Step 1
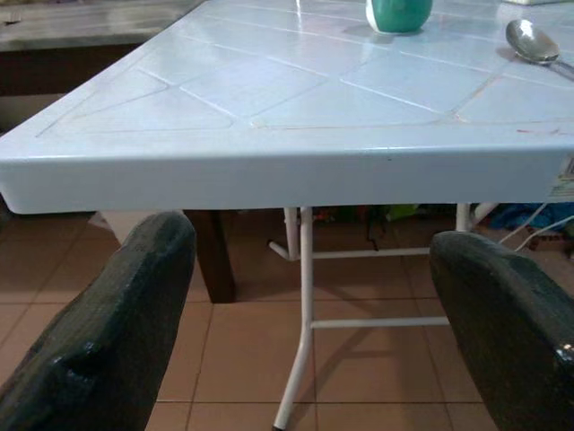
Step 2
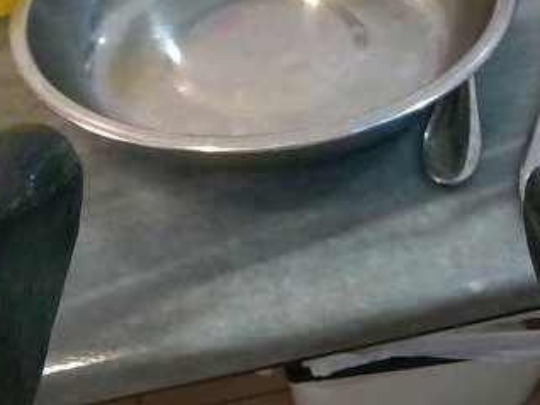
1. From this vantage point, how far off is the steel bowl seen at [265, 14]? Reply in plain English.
The steel bowl seen at [265, 14] sits about 244 millimeters away.
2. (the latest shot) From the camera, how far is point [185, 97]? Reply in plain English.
Approximately 222 millimeters.
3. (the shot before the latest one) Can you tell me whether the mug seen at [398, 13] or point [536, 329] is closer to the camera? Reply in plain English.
Point [536, 329], I think.
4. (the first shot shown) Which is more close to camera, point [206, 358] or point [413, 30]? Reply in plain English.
Point [413, 30] is in front.
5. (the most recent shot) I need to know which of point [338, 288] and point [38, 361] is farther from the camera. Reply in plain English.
My answer is point [338, 288].
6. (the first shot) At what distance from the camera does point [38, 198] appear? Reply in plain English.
I'd say 235 millimeters.
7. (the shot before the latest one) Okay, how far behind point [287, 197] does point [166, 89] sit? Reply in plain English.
About 79 millimeters.
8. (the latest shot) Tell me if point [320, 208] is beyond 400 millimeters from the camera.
No.
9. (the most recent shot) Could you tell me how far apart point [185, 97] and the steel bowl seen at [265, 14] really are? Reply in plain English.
About 48 millimeters, straight-line.
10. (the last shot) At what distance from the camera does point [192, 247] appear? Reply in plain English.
185 millimeters or so.
